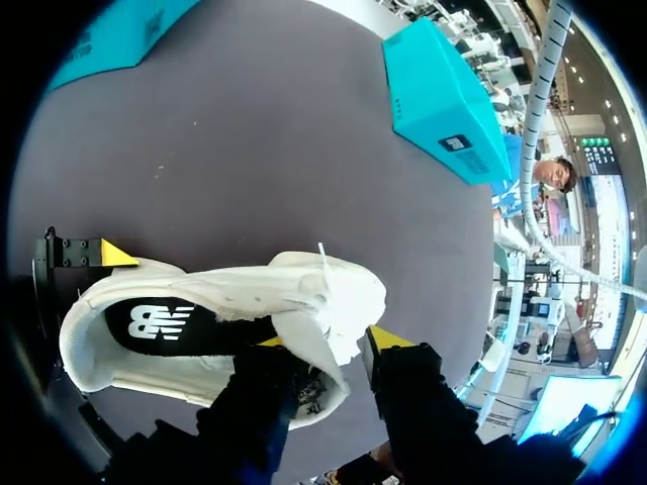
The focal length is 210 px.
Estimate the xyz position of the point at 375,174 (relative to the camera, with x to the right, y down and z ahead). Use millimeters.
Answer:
(53, -106, 290)

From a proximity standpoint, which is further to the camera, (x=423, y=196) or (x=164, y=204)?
(x=423, y=196)

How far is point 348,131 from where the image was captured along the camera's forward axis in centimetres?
26.1

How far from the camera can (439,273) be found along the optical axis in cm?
39.7

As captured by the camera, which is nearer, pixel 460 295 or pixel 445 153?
pixel 445 153

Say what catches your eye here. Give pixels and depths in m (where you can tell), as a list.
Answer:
- shoe tongue (311, 349)
- black insole (177, 325): 0.124 m

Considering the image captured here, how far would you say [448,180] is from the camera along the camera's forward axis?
432 millimetres

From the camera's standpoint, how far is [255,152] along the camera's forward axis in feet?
0.628

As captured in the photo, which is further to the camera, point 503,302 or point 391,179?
point 503,302

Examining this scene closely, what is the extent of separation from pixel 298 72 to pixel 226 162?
0.170 m

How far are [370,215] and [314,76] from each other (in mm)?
221

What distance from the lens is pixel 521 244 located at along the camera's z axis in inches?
109.30

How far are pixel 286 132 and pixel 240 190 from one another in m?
0.087

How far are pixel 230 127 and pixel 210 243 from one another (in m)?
0.120

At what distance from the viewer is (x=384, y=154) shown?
30.2 cm

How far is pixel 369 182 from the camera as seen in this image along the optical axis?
28.2 cm

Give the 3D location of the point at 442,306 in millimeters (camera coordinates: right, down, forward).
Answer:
(225, 126, 411)

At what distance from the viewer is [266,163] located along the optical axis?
0.199 m
